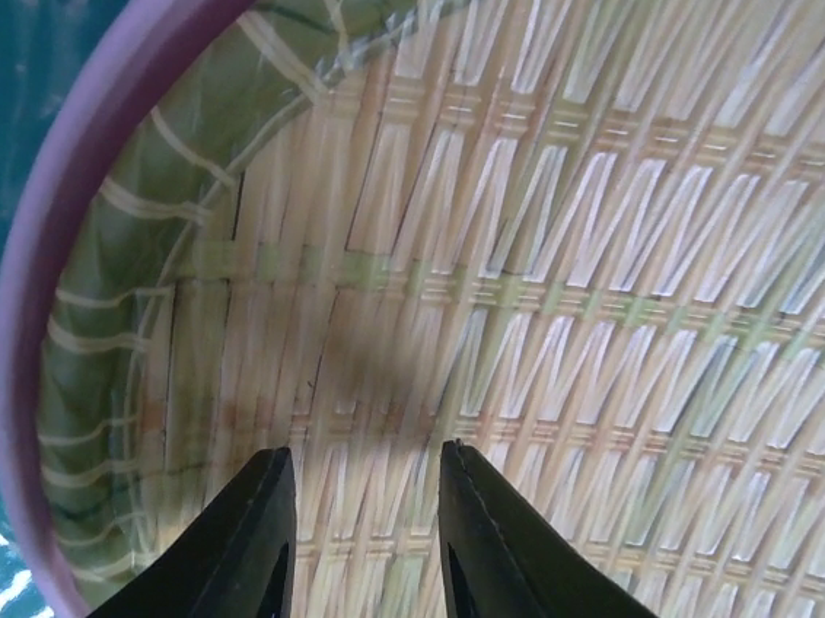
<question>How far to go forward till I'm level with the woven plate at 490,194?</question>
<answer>approximately 0.5 cm</answer>
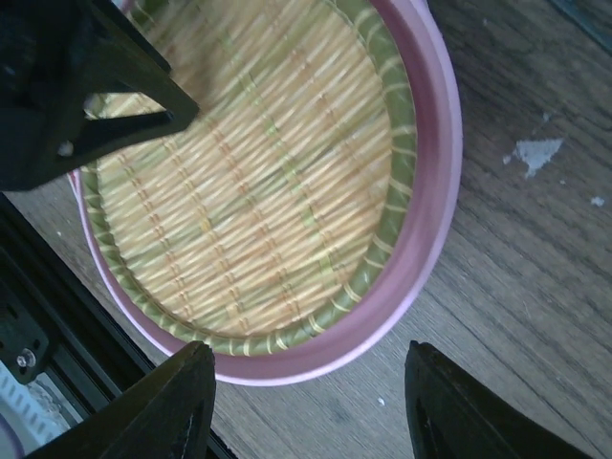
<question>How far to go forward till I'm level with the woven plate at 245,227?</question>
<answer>approximately 8.7 cm</answer>
